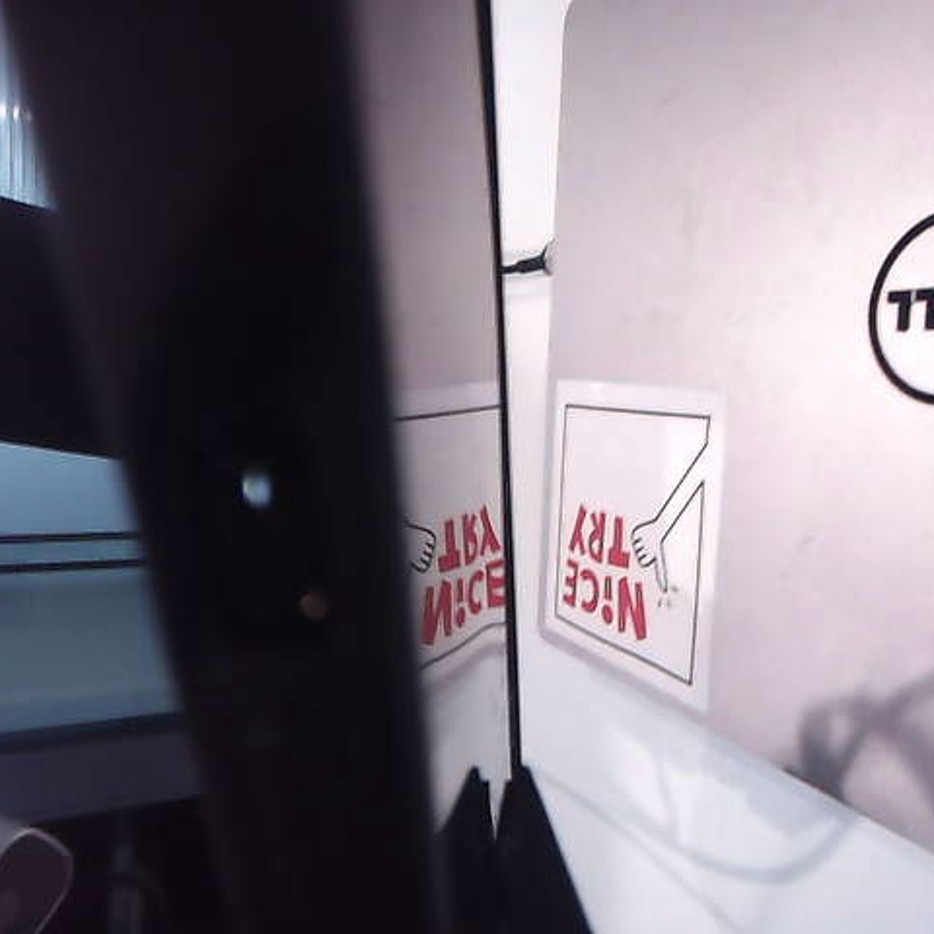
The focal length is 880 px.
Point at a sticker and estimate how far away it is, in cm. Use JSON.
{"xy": [635, 448], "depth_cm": 27.5}
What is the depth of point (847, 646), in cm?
20.4
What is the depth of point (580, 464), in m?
0.302
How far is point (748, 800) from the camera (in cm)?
26.0
